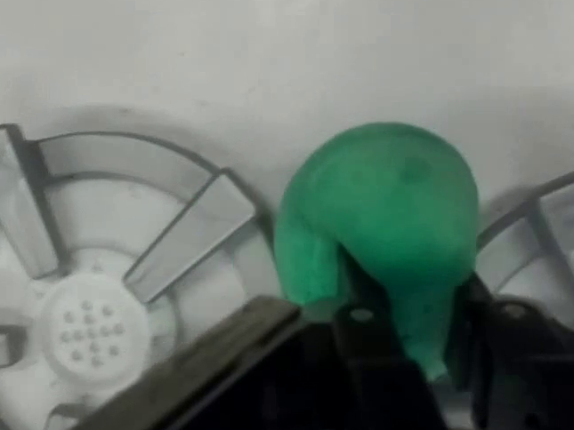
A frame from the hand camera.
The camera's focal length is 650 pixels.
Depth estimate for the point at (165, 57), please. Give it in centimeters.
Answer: 22.0 cm.
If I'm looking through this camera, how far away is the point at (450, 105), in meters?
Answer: 0.208 m.
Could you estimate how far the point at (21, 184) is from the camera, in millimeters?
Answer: 199 mm.
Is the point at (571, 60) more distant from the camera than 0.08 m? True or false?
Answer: True.
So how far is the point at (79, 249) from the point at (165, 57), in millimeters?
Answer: 71 mm.
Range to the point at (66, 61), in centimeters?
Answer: 22.6 cm.
